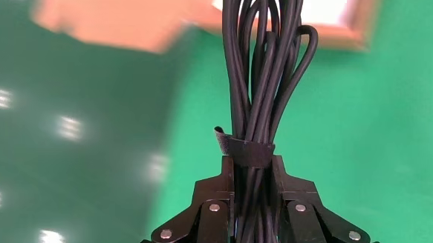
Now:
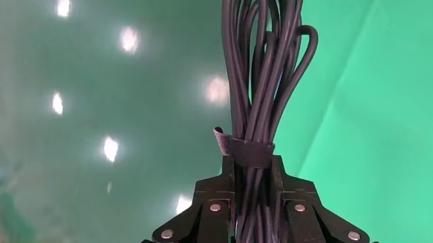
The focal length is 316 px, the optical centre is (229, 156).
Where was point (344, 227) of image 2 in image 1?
on the gripper
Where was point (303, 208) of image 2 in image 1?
on the gripper
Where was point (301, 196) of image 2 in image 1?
on the gripper
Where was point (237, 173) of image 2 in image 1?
on the gripper
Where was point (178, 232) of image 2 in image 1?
on the gripper
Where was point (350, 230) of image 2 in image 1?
on the gripper
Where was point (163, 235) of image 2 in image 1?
on the gripper
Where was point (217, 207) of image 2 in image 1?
on the gripper
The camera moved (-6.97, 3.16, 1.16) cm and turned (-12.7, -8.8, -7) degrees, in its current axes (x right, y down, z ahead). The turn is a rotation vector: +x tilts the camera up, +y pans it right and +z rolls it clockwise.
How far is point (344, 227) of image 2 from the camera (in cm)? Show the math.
In image 1: it moves with the camera, so can't triangulate
Depth ~ 11.0 cm
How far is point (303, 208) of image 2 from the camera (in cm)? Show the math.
In image 1: it moves with the camera, so can't triangulate
Depth ~ 11.8 cm
